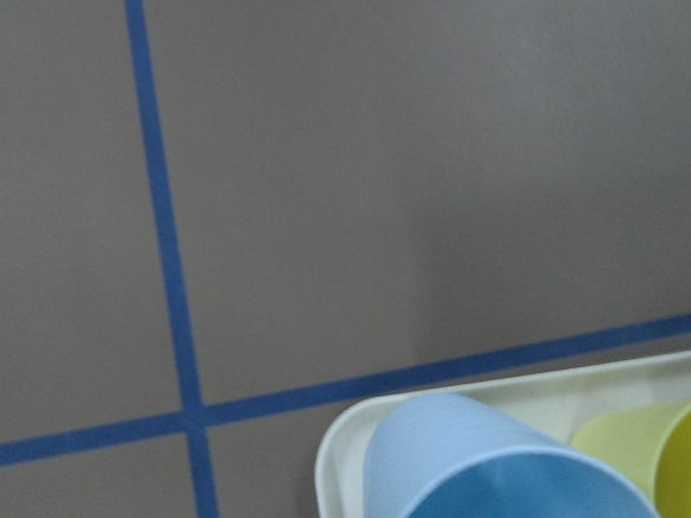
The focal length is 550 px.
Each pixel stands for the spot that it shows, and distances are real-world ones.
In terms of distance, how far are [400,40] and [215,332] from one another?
19.3cm

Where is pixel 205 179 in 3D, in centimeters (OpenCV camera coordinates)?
(-7.3, -4.1, 28.7)

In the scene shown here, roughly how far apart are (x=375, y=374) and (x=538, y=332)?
8.8cm

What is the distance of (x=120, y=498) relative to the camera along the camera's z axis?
249 millimetres

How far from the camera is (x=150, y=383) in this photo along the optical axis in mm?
262

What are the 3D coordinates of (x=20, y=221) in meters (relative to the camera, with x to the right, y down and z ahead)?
(-0.163, -0.019, 0.273)

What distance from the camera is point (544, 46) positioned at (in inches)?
12.90

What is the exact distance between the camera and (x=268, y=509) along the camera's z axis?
25.5cm

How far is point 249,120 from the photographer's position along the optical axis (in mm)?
298

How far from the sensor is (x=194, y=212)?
11.14 inches

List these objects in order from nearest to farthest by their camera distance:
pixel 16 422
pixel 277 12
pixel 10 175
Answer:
1. pixel 16 422
2. pixel 10 175
3. pixel 277 12

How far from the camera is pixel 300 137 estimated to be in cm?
29.8

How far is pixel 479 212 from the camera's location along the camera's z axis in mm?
300

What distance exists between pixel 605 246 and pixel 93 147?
0.910ft

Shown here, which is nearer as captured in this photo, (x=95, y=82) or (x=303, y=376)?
(x=303, y=376)

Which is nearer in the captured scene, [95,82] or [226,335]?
[226,335]

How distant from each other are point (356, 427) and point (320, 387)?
0.083 ft

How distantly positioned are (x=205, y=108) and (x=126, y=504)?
20.0 cm

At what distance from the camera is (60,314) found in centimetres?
26.5

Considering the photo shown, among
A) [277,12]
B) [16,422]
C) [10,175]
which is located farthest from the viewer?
[277,12]

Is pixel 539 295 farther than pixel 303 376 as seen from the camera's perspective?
Yes

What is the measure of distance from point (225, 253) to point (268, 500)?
12.0 cm

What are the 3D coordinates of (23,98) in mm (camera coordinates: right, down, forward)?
(-170, -85, 287)
